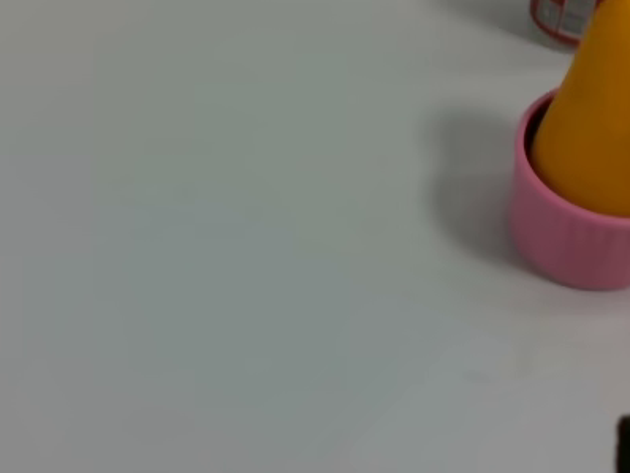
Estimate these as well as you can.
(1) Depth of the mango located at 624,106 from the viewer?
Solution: 15.6 inches.
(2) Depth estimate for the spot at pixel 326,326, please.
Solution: 17.2 inches.
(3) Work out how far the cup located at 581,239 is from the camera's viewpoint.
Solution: 16.9 inches.
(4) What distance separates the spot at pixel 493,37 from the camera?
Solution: 22.8 inches.
